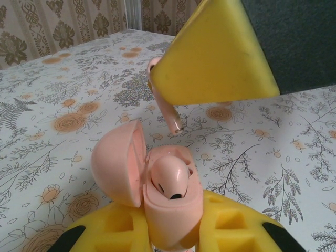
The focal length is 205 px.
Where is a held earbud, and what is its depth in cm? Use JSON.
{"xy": [168, 110], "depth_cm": 8.4}
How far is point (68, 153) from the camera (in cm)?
24.3
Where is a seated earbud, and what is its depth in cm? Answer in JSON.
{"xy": [168, 178], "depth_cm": 6.5}
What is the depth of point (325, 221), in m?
0.183
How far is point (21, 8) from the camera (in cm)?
45.9
